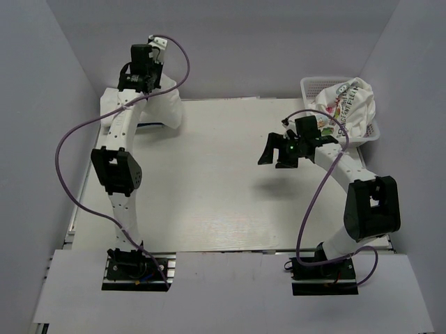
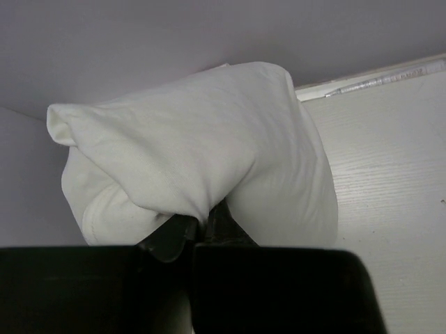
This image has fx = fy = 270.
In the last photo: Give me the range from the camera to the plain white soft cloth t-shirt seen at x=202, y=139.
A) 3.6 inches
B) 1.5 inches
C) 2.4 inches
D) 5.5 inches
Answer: D) 5.5 inches
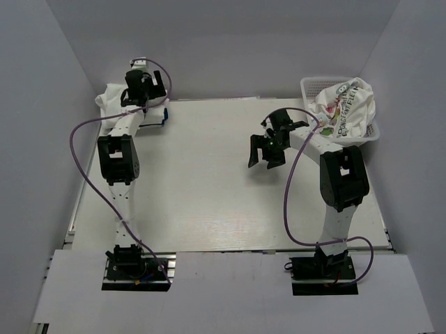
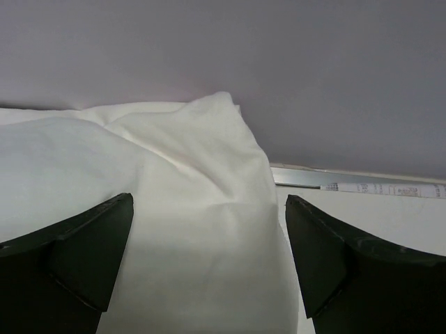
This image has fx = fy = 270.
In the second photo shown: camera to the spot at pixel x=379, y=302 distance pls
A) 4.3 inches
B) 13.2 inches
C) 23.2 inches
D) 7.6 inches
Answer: B) 13.2 inches
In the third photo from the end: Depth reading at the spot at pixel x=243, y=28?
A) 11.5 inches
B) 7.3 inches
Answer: A) 11.5 inches
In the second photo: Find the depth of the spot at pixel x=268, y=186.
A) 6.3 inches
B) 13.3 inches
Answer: A) 6.3 inches
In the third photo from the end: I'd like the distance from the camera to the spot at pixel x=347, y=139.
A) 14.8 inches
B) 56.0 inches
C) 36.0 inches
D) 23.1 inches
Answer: A) 14.8 inches
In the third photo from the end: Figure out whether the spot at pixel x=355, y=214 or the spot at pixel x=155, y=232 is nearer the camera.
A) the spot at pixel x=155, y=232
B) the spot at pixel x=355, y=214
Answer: A) the spot at pixel x=155, y=232
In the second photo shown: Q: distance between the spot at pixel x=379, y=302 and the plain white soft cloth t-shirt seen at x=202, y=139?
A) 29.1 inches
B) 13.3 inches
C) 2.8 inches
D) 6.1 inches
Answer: B) 13.3 inches
